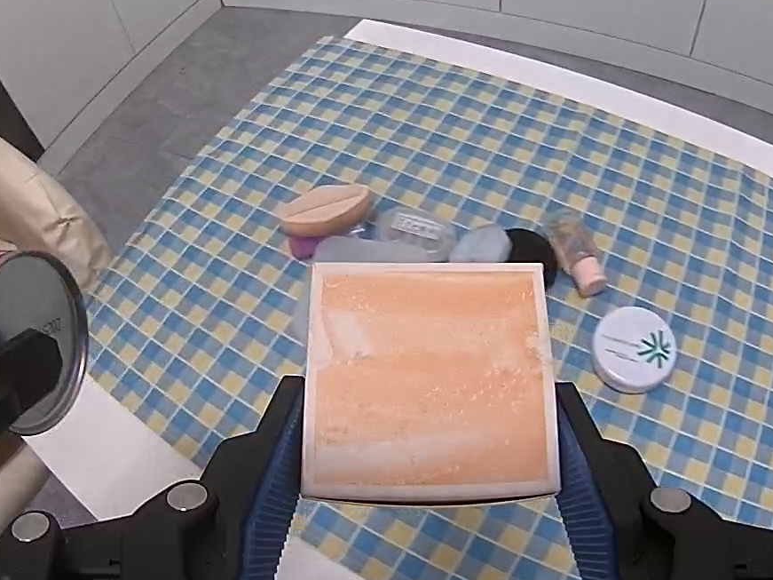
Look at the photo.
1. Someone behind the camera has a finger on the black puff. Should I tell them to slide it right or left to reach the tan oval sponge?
Left
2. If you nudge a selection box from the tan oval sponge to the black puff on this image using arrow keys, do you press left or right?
Right
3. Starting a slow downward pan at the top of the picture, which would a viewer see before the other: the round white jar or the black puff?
The black puff
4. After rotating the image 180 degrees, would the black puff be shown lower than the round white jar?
Yes
